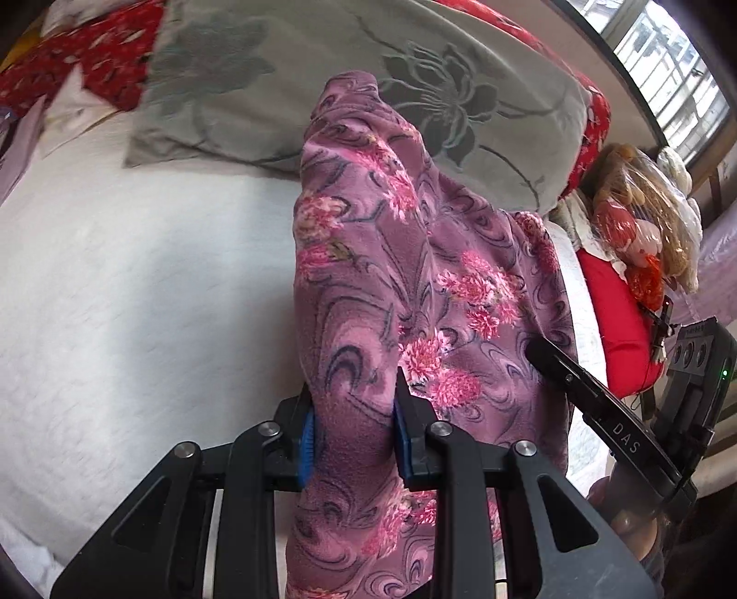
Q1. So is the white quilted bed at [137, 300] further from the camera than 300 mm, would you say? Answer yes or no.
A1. No

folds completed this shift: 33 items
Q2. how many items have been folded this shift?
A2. 33 items

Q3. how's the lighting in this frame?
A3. Daylight from a window at the top right, which looks overexposed, while the rest is reasonably lit.

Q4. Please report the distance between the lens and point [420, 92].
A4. Roughly 232 mm

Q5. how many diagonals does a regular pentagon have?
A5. five

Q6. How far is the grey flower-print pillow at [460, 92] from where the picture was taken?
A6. Roughly 231 mm

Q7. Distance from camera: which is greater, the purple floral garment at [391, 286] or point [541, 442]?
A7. Point [541, 442]

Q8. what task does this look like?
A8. handling or folding fabric on a bed

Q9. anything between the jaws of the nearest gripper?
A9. Yes, a bunched part of the purple floral fabric is between them.

